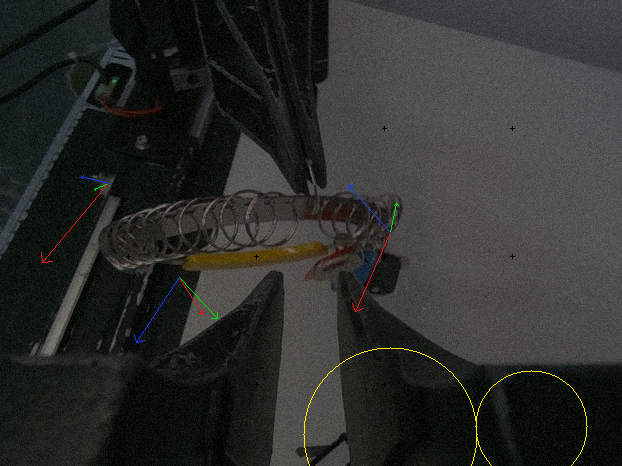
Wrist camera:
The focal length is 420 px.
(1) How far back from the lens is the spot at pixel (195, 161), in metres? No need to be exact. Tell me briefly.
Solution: The depth is 0.43 m.
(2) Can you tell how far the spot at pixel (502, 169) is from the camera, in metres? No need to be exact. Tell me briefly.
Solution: 0.49 m from the camera.
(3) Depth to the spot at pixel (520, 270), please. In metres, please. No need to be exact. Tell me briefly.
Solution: Around 0.43 m.
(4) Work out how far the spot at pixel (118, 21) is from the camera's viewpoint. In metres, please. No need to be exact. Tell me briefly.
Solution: 0.34 m.
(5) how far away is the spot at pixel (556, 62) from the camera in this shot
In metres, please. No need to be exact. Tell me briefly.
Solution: I'd say 0.61 m.
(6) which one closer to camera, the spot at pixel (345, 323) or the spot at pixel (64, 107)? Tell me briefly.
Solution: The spot at pixel (345, 323) is in front.
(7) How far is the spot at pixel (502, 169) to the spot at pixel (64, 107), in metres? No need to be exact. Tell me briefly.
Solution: That's roughly 0.48 m.
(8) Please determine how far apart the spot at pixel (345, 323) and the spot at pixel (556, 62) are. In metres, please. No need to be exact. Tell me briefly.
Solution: Approximately 0.66 m.
